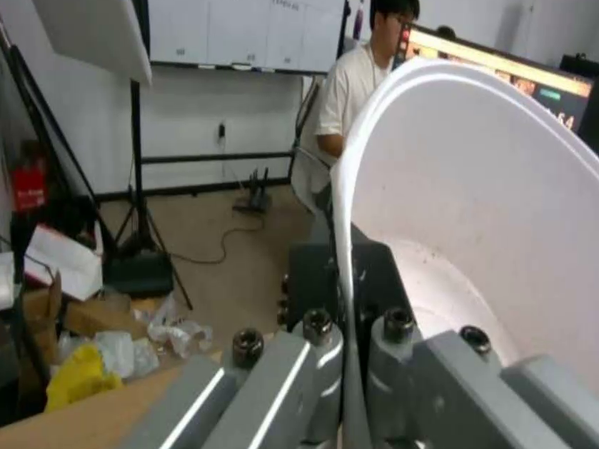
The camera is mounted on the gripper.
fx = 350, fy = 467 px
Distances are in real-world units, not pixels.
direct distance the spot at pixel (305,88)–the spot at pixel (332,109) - 1.28 m
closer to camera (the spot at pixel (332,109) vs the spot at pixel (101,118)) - The spot at pixel (332,109)
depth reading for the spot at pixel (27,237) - 1.71 m
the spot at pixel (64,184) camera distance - 2.12 m
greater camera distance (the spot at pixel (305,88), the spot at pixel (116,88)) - The spot at pixel (305,88)
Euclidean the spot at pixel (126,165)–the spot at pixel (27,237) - 0.94 m
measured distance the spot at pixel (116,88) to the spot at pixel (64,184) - 0.59 m
